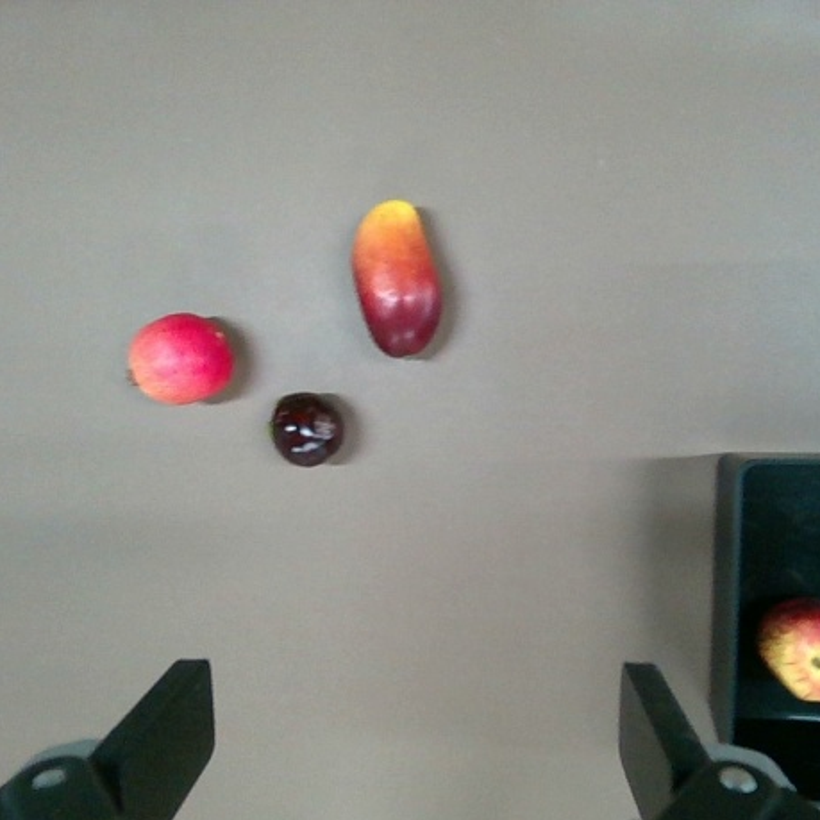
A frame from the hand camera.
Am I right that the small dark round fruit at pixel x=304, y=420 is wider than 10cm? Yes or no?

no

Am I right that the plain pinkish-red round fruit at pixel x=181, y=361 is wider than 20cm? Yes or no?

no

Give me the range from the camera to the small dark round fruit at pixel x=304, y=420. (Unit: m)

0.555m

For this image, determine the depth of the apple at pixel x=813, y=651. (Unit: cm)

49.2cm

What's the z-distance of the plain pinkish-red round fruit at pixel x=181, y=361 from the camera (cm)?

55.2cm

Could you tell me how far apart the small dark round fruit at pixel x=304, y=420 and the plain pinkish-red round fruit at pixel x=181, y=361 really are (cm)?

10.9cm

